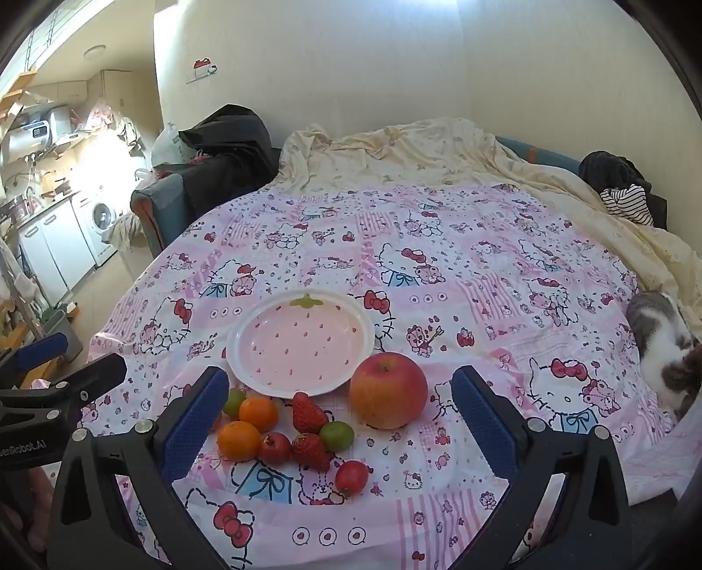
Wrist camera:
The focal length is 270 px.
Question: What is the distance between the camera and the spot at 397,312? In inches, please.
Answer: 15.0 inches

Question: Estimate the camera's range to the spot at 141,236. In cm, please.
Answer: 75.2 centimetres

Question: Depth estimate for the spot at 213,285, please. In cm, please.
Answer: 44.8 centimetres

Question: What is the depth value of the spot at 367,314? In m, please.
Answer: 0.375 metres

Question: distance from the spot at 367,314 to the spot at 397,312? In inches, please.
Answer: 1.7 inches

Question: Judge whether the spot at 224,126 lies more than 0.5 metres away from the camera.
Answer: yep

